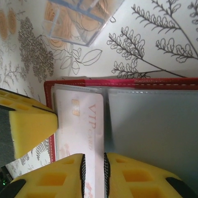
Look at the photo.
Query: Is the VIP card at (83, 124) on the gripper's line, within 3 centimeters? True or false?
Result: True.
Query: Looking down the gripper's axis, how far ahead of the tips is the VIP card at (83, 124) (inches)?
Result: Roughly 0.8 inches ahead of the tips.
